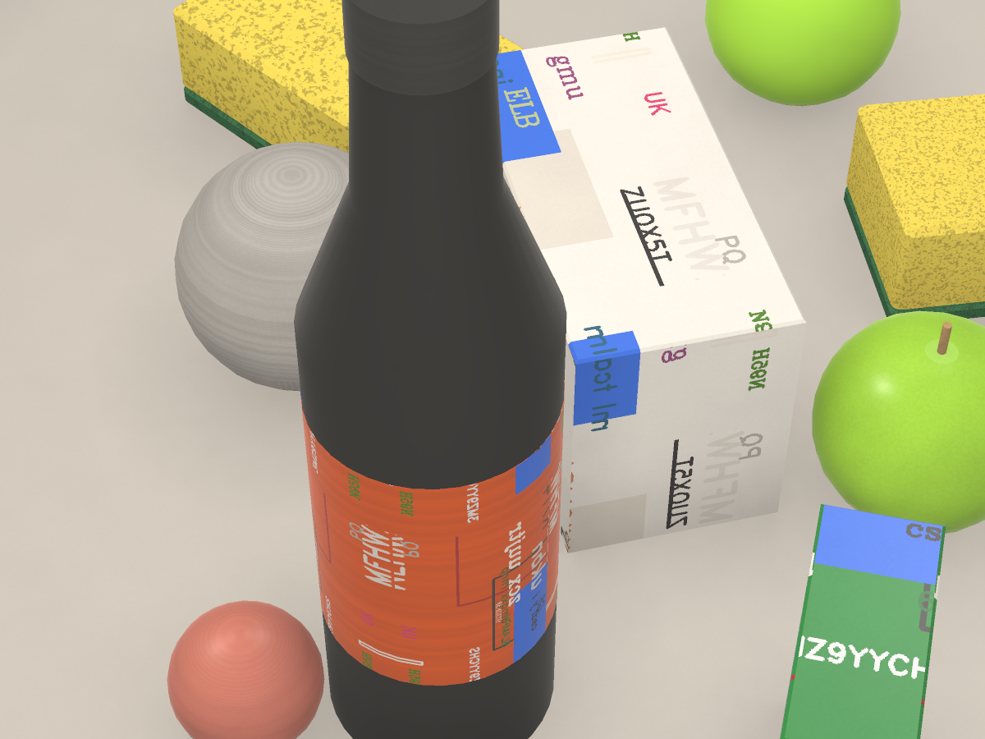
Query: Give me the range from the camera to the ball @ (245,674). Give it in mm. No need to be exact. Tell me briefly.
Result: It's about 534 mm away.
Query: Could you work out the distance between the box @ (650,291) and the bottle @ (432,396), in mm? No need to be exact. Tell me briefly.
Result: Just about 126 mm.
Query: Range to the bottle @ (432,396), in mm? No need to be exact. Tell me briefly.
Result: Depth: 453 mm.
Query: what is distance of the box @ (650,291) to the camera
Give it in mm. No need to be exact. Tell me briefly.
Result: Depth: 564 mm.
